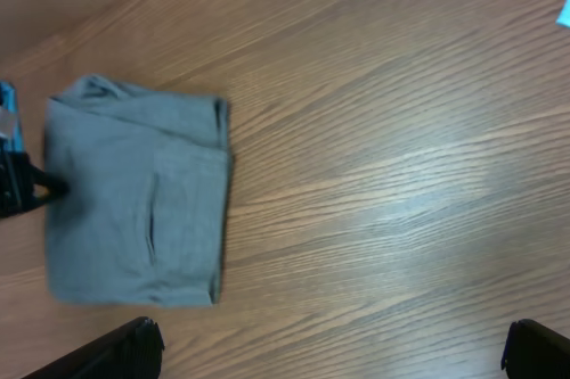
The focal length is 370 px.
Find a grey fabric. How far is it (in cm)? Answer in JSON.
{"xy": [137, 151], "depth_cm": 53.0}
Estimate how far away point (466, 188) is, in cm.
42.5
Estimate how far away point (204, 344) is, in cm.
51.0
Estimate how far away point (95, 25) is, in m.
0.596
